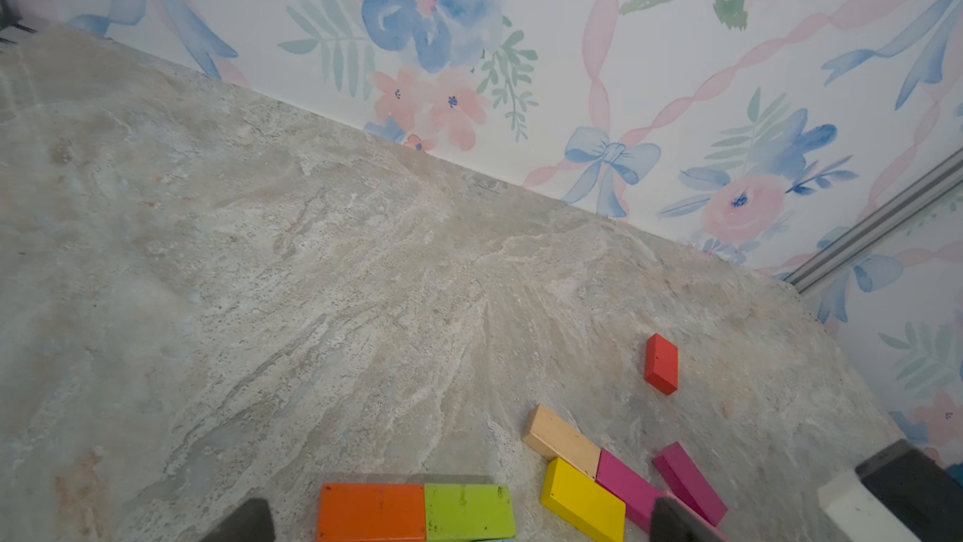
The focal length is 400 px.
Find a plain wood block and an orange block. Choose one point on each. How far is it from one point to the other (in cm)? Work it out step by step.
Plain wood block: pixel (551, 435), depth: about 30.1 cm
Orange block: pixel (370, 514), depth: about 22.2 cm
Offset in the image plane: about 11.9 cm
Depth offset = 30.1 - 22.2 = 7.9 cm
Straight-line distance = sqrt(offset in the image plane^2 + depth offset^2) = sqrt(11.9^2 + 7.9^2) = 14.3 cm
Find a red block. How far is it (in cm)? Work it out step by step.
Location: (661, 362)
Edge pixels: (661, 391), (662, 337)
Apparent size = sqrt((662 - 661)^2 + (391 - 337)^2) = 54 px
True size: about 5.8 cm
Distance from the camera = focal length * true size / apparent size = 400 * 5.8 / 54 = 43.0 cm
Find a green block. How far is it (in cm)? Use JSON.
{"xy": [468, 509], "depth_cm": 24.4}
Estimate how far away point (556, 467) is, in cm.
28.5
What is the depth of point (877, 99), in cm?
52.7
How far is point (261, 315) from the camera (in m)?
0.28
